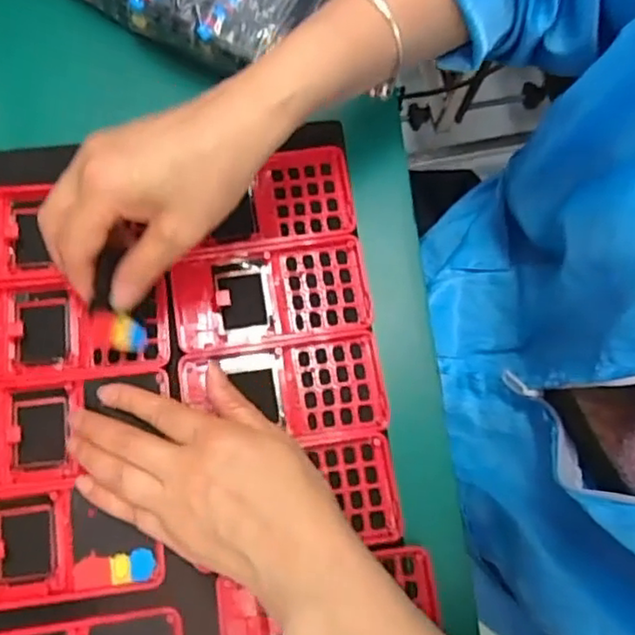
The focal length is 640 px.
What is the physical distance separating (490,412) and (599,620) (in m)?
0.17

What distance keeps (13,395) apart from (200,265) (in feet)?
0.46

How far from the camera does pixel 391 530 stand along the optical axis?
14.98 inches

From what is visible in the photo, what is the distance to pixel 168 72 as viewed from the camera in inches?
18.15

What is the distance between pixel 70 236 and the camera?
318 mm

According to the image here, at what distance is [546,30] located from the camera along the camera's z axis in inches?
14.69

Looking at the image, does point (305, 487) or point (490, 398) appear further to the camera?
point (490, 398)

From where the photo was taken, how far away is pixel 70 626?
0.35 m

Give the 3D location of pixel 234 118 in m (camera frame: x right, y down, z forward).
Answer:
(-0.042, -0.099, 0.313)

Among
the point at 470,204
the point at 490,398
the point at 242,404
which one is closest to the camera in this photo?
the point at 242,404

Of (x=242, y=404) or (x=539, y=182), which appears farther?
(x=539, y=182)

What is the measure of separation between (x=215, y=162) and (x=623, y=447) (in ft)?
0.79

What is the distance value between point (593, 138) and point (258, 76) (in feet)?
0.59

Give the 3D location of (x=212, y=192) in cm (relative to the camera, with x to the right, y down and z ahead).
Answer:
(-5.3, -6.2, 31.6)

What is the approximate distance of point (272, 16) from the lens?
420 millimetres

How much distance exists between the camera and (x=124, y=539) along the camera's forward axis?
0.37 metres

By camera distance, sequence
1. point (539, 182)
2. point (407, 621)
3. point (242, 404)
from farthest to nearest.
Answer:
point (539, 182), point (242, 404), point (407, 621)

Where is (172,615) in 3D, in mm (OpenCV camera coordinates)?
(-82, 166, 360)

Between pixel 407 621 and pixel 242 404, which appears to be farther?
pixel 242 404

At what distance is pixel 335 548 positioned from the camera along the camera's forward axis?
0.33 metres

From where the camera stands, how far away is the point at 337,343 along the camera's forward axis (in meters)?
0.41

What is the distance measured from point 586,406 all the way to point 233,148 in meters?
0.23

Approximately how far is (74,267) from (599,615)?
0.981ft
